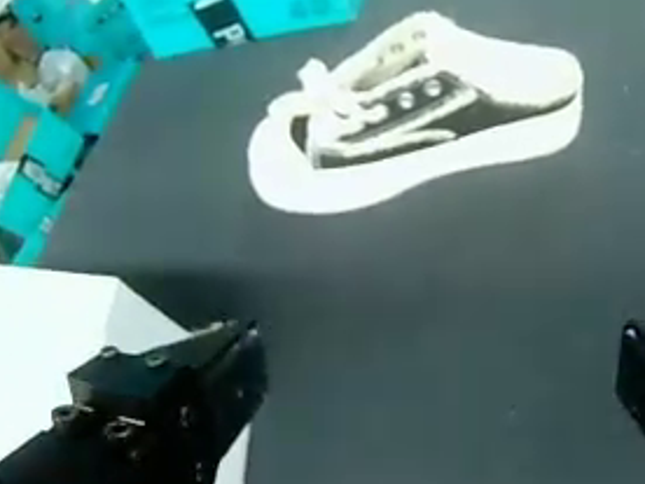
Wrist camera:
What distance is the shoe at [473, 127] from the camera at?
In this image, the depth of the shoe at [473, 127] is roughly 32 centimetres.
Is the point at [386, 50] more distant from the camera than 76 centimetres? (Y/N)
N
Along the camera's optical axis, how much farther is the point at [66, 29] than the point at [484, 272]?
The point at [66, 29] sits deeper in the scene than the point at [484, 272], by 151 centimetres.
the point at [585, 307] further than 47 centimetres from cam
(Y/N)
N
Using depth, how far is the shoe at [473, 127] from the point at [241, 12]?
The distance separating the shoe at [473, 127] and the point at [241, 12] is roughly 34 centimetres.
